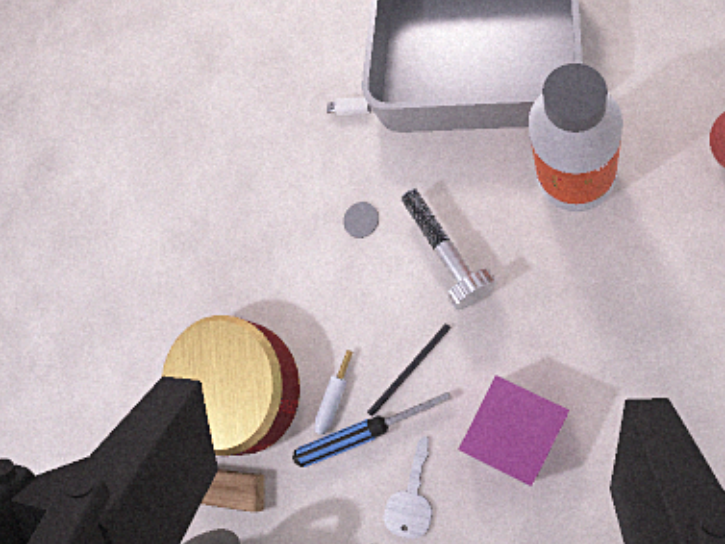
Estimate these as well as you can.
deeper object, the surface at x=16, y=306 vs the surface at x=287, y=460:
surface at x=16, y=306
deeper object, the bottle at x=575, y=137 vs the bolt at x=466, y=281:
bolt
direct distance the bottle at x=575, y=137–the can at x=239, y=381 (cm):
23
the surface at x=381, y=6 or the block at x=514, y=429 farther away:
surface at x=381, y=6
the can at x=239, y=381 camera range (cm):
38
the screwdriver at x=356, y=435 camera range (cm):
37
